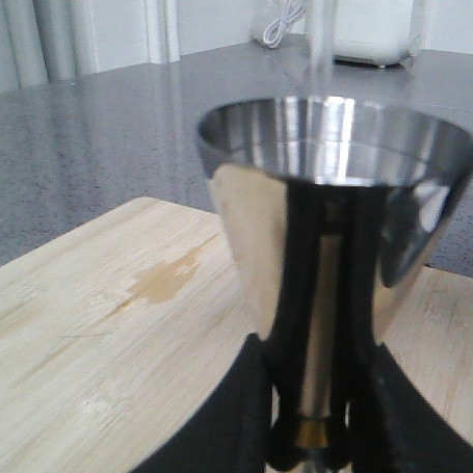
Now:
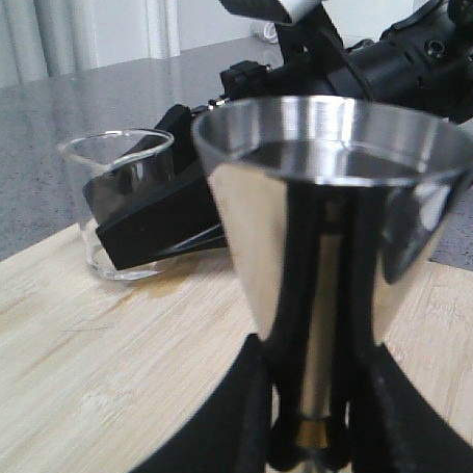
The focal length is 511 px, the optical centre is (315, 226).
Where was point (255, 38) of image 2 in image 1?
[254, 44]
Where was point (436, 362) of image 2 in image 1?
[433, 368]
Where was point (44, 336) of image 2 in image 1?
[43, 341]
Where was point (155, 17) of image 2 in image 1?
[155, 22]
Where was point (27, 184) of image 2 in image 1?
[26, 189]
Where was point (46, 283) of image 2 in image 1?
[45, 288]
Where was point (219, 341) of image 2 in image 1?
[218, 347]
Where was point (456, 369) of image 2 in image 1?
[454, 375]
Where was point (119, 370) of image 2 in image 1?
[117, 376]
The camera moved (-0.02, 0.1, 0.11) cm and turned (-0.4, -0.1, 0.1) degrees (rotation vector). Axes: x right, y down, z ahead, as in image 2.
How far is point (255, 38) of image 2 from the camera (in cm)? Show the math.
Match in image 1: (254, 44)
Lens distortion: small
Without the rotation = (254, 44) rotated by (0.4, 0.1, -0.1) degrees = (254, 40)
Shift in y = 40 - 38 = 2 px, too small to triangulate
Depth ~ 106.9 cm
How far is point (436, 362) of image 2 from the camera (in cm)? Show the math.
Match in image 1: (433, 368)
Lens distortion: small
Without the rotation = (433, 368) rotated by (0.4, 0.1, -0.1) degrees = (434, 364)
Shift in x = 434 - 436 = -2 px, too small to triangulate
Depth ~ 20.8 cm
